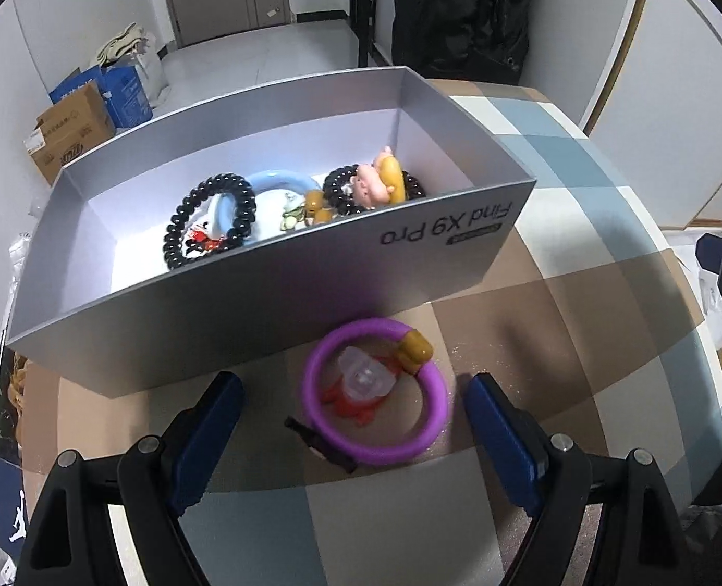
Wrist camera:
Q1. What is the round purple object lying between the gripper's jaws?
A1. A ring-shaped band

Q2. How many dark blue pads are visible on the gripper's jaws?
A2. Two

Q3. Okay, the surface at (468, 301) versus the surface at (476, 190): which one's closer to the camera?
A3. surface at (476, 190)

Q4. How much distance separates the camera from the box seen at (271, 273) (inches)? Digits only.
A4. 3.1

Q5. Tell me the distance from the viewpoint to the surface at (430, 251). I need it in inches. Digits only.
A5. 3.9

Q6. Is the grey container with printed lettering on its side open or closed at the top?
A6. The grey container is open at the top.

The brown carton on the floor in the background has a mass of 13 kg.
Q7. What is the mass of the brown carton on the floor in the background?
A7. The brown carton has a mass of 13 kg.

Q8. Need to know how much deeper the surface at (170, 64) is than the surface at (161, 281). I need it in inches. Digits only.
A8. 50.2

